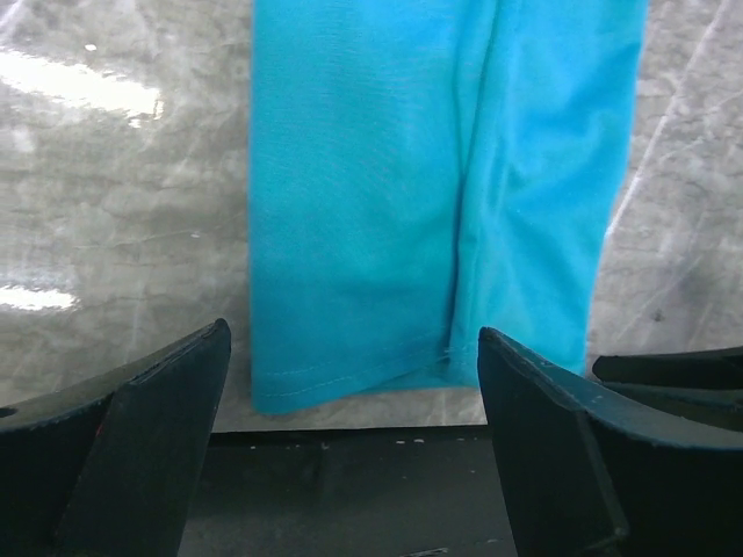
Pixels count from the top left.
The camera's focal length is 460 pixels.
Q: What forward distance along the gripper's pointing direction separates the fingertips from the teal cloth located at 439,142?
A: The teal cloth located at 439,142 is 10.1 cm ahead.
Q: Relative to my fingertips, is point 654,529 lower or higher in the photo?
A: Point 654,529 is lower in the photo.
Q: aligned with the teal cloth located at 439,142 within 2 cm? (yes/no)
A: No
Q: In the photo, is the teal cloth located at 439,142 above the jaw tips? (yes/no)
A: Yes.
